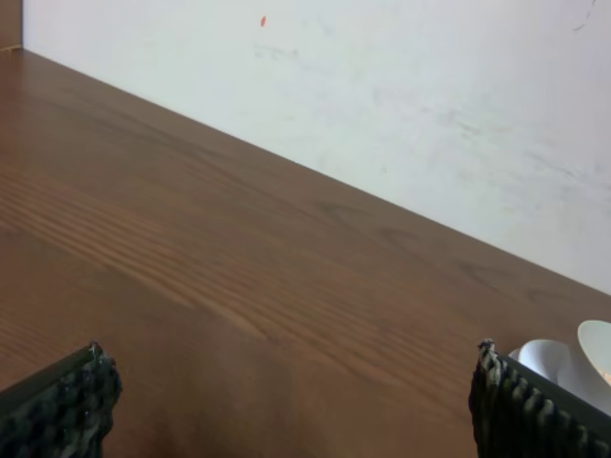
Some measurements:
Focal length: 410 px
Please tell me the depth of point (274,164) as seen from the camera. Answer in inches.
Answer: I'd estimate 23.5 in.
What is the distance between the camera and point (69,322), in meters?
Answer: Its depth is about 0.276 m.
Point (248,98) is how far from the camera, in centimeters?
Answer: I'd estimate 60.3 cm.
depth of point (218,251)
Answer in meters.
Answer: Approximately 0.391 m.
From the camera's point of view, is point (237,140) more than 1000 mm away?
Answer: No.
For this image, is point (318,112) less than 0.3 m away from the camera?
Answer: No.
